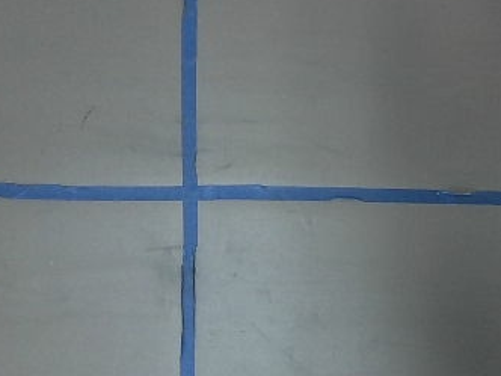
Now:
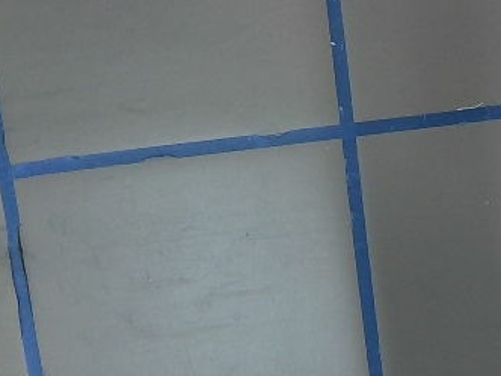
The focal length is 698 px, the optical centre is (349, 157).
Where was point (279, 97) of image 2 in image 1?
[474, 156]
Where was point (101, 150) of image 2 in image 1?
[290, 183]
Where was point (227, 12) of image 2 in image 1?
[436, 66]
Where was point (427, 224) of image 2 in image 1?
out of view
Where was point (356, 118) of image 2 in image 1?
out of view
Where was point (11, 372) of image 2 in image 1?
out of view
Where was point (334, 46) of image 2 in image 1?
out of view
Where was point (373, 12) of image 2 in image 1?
out of view
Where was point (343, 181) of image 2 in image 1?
out of view
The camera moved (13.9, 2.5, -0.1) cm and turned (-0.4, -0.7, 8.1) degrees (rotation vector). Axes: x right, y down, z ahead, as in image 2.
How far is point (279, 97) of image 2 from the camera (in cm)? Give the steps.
Match in image 1: (474, 156)
Lens distortion: small
Corrected for the turn = (474, 156) rotated by (0.4, 0.7, -8.1) degrees = (481, 133)
Disparity in x = 481 − 279 = 202 px
Pixels from centre = 481 − 349 = 132 px
Depth = (focal length × move right − pixels from centre × move ahead) / disparity = (698 × 13.9 − 132 × (-0.1)) / 202 = (9702.2 − (-13.2)) / 202 = 9715.4 / 202 = 48.1 cm
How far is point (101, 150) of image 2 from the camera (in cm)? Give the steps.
Match in image 1: (290, 183)
Lens distortion: small
Corrected for the turn = (290, 183) rotated by (0.4, 0.7, -8.1) degrees = (302, 186)
Disparity in x = 302 − 101 = 201 px
Pixels from centre = 302 − 349 = -47 px
Depth = (focal length × move right − pixels from centre × move ahead) / disparity = (698 × 13.9 − (-47) × (-0.1)) / 201 = (9702.2 − 4.7) / 201 = 9697.5 / 201 = 48.2 cm
